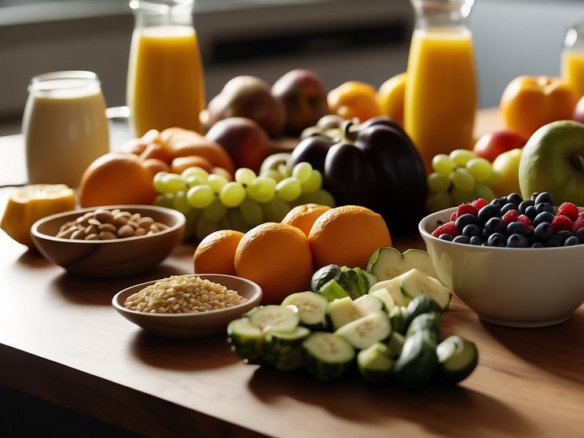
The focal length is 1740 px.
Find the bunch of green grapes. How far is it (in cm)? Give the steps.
Position in the image: (238, 196)
Edges: (156, 202), (329, 193)
Size in the image = sqrt((329 - 156)**2 + (202 - 193)**2) = 173 px
Actual size ~ 16.4 cm
Distance = focal length * actual size / size in the image = 1740 * 16.4 / 173 = 164.9 cm
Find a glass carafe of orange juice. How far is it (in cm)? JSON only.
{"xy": [440, 73], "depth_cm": 192.1}
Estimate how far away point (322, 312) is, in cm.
132.3
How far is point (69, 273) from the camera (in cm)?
154.0
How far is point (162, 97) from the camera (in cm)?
197.2
